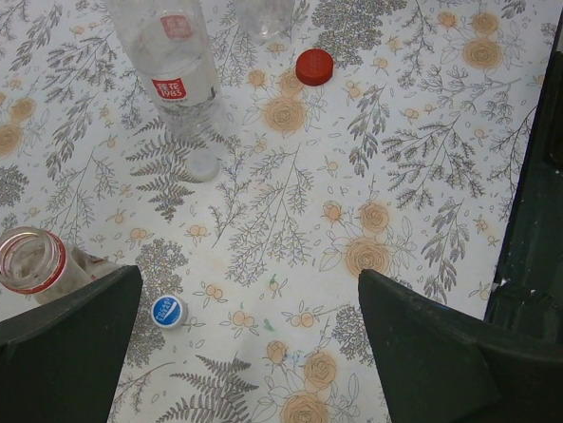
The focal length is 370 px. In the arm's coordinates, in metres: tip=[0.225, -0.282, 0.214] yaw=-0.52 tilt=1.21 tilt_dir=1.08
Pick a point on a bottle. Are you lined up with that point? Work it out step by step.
Bottle: at (162, 35)
Spot straight below the gripper: (267, 322)
Gap right in the picture ≈ -0.067 m
Gap up in the picture ≈ 0.187 m
Picture right, in the arm's axes = (cos(yaw), sin(yaw)) = (cos(-0.52), sin(-0.52)) = (0.868, -0.497)
Picture up, in the arm's axes = (-sin(yaw), cos(yaw)) = (0.497, 0.868)
Move = gap right × picture right + gap up × picture up = -0.067 × (0.868, -0.497) + 0.187 × (0.497, 0.868) = (0.035, 0.196) m
Goal = tip + move = (0.225, -0.282) + (0.035, 0.196) = (0.260, -0.086) m
Length of the move = √(0.035² + 0.196²) = 0.199 m
Lined up (within 0.02 m)? 0.199 ≥ 0.02, so no
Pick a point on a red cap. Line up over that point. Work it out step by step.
Red cap: at (314, 62)
Spot straight below the gripper: (267, 322)
Gap right in the picture ≈ 0.055 m
Gap up in the picture ≈ 0.266 m
Picture right, in the arm's axes = (cos(yaw), sin(yaw)) = (cos(-0.52), sin(-0.52)) = (0.868, -0.497)
Picture up, in the arm's axes = (-sin(yaw), cos(yaw)) = (0.497, 0.868)
Move = gap right × picture right + gap up × picture up = 0.055 × (0.868, -0.497) + 0.266 × (0.497, 0.868) = (0.180, 0.204) m
Goal = tip + move = (0.225, -0.282) + (0.180, 0.204) = (0.405, -0.078) m
Length of the move = √(0.180² + 0.204²) = 0.272 m
Lined up before moving (within 0.02 m)? 0.272 ≥ 0.02, so no
